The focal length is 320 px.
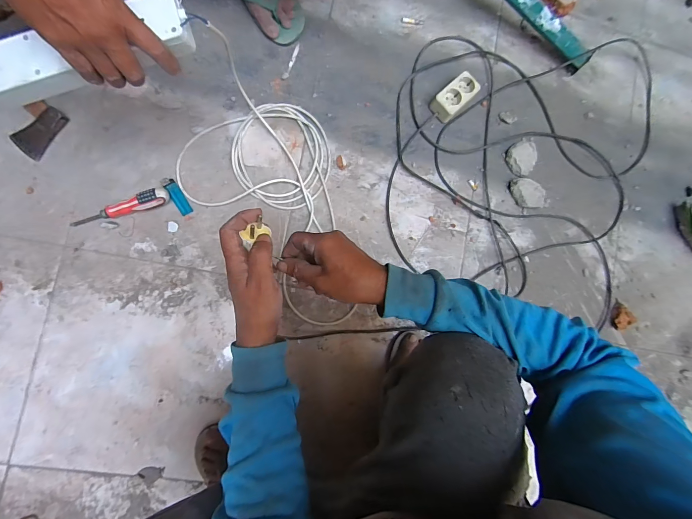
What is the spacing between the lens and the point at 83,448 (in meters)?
0.59

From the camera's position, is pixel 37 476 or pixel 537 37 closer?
pixel 37 476

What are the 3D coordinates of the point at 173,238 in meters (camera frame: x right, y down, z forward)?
(-0.342, -0.041, 0.628)

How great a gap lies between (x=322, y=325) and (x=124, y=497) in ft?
1.58

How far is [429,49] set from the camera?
2.432 ft

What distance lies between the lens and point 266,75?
0.68 metres

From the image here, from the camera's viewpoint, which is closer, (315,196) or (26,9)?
(26,9)

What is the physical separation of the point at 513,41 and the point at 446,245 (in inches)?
21.20

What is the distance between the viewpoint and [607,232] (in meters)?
0.80

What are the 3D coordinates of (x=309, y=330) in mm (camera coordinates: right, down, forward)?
(-76, 148, 658)

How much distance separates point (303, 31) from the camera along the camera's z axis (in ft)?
2.27

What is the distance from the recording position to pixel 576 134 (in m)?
0.81

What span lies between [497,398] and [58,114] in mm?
836

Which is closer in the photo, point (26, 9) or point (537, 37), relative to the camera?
point (26, 9)

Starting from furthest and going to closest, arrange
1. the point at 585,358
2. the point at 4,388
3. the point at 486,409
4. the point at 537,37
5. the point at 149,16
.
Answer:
1. the point at 537,37
2. the point at 4,388
3. the point at 149,16
4. the point at 585,358
5. the point at 486,409

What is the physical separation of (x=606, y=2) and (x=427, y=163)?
68.9 cm

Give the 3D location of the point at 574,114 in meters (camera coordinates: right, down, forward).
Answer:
(0.584, -0.371, 0.813)

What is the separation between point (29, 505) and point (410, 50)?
117.6 centimetres

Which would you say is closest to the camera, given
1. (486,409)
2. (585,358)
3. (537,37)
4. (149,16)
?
(486,409)

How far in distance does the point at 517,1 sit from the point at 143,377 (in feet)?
3.62

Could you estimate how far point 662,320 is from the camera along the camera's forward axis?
801mm

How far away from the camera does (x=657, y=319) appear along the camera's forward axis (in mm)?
798

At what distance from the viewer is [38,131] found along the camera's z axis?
588 mm
